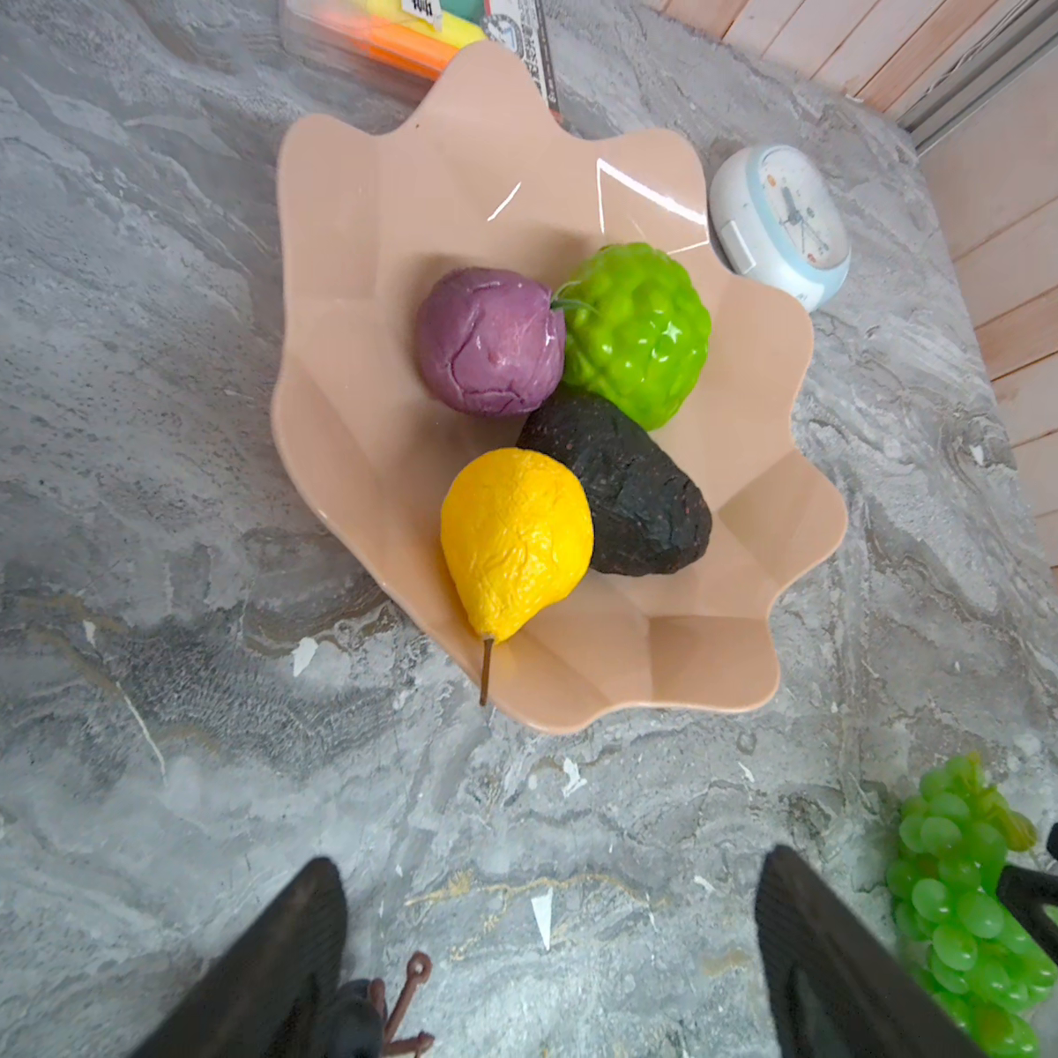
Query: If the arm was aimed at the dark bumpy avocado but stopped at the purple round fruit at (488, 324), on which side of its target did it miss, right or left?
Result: Left.
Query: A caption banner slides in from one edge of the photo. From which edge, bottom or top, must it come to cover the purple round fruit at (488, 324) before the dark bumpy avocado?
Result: Top.
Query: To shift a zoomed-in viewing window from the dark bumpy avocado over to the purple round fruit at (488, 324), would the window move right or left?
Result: Left.
